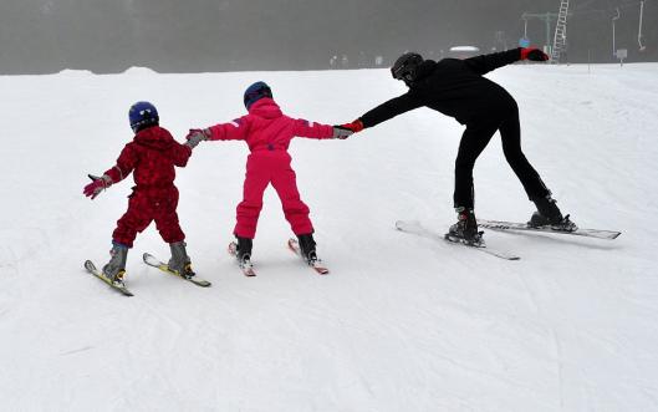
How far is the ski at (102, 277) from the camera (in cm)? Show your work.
Edge pixels: (83, 263), (133, 294)
Actual size ≈ 43.8 cm
Apparent size = √((133 - 83)² + (294 - 263)²) = 59 px
Focal length ≈ 620 px
Depth = focal length · actual size / apparent size = 620 · 43.8 / 59 = 460.3 cm
